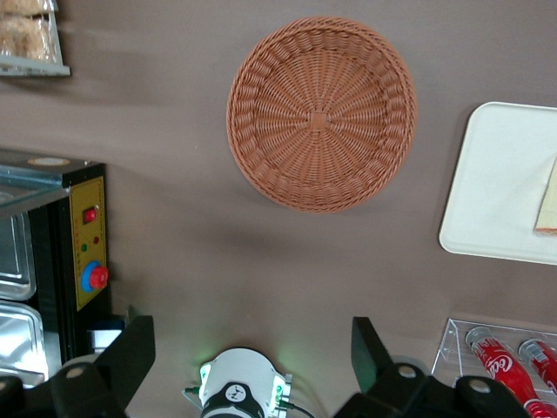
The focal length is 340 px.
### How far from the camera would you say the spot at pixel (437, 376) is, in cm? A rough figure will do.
71

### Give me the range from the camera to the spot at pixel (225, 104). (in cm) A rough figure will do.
58

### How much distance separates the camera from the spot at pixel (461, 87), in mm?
541

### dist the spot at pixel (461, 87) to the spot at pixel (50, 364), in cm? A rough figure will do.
87

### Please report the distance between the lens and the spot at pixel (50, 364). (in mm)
623

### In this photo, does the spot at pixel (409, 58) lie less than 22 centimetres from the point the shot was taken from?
nope

